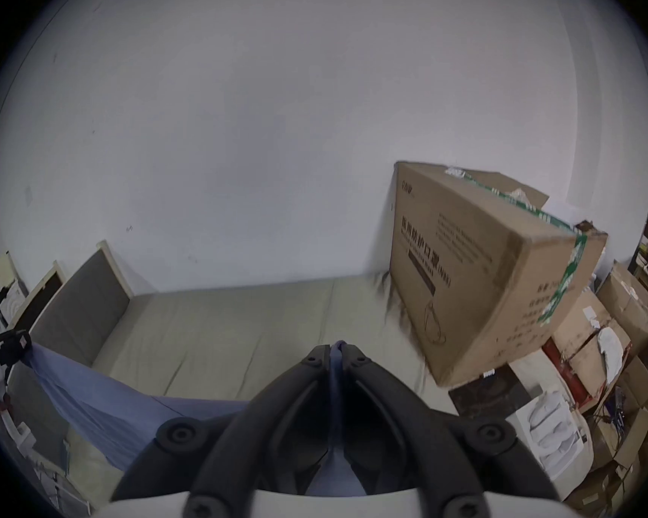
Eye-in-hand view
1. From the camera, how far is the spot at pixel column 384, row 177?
76.3 centimeters.
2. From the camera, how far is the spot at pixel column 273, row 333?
72.8 centimeters.
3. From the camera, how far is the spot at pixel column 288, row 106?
61.0 centimeters.
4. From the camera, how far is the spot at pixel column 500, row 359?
44.0 centimeters.
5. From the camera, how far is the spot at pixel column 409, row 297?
75.2 centimeters.
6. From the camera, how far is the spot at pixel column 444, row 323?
49.9 centimeters.
